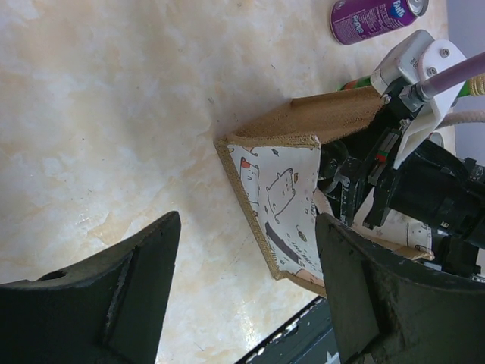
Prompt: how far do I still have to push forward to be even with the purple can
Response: 34 cm from the fingertips.

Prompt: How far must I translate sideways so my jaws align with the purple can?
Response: Just about 15 cm to the right.

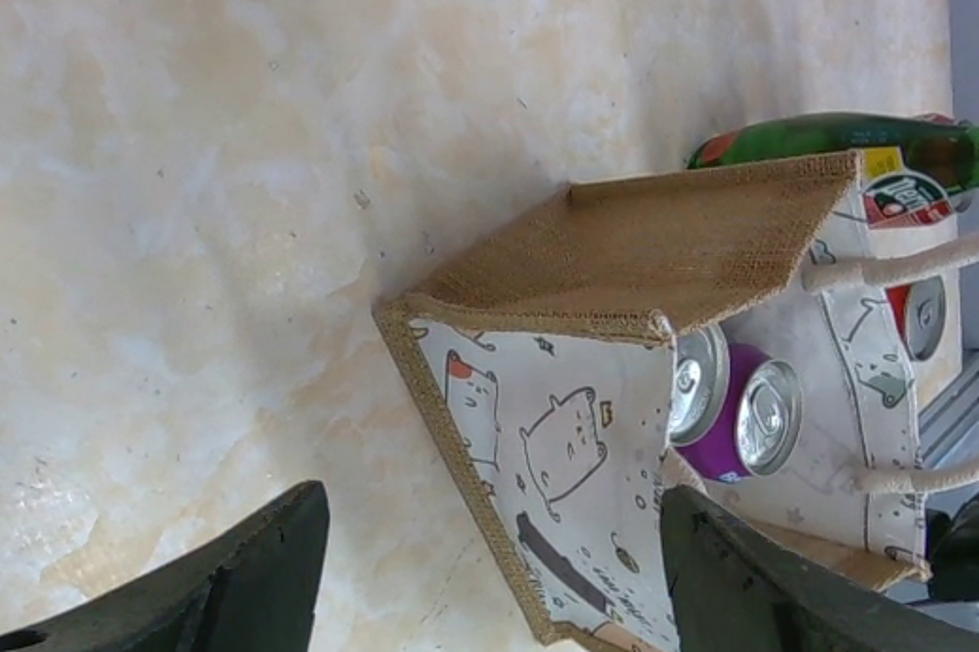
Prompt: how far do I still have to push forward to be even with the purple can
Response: 12 cm from the fingertips.

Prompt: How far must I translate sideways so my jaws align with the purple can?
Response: Just about 11 cm to the right.

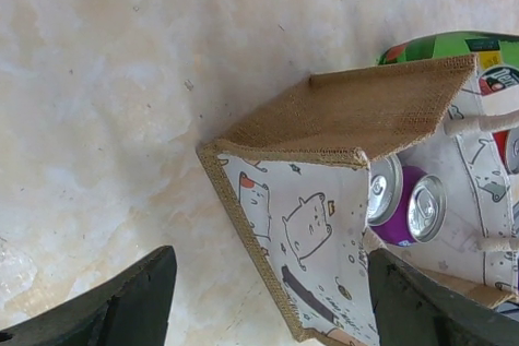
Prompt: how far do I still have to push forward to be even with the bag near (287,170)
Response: 11 cm from the fingertips.

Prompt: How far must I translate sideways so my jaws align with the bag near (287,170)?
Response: Just about 1 cm to the right.

